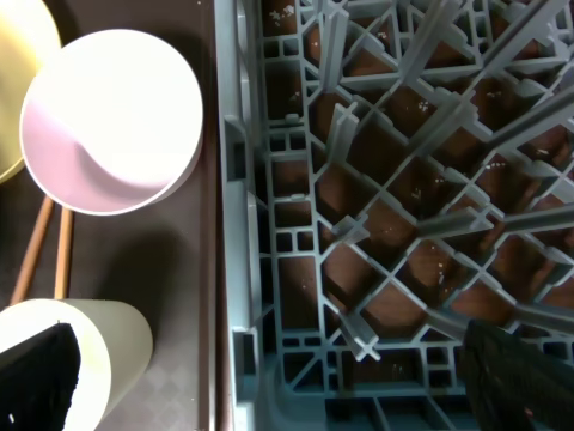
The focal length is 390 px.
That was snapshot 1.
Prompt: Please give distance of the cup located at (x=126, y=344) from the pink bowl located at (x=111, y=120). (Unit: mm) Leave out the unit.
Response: 161

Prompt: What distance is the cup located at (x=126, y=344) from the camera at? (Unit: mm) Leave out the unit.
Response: 206

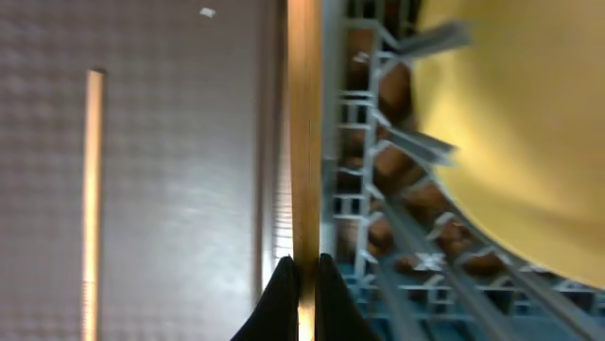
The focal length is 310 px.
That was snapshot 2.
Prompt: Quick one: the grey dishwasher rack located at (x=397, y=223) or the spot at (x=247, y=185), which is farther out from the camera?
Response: spot at (x=247, y=185)

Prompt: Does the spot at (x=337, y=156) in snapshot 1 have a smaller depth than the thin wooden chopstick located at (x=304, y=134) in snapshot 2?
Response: No.

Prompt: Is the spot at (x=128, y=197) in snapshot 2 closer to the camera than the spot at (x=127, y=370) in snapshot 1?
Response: No.

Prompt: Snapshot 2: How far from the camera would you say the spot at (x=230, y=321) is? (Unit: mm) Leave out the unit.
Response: 263

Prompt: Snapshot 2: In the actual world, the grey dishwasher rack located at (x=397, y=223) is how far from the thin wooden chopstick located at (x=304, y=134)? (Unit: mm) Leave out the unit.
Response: 131

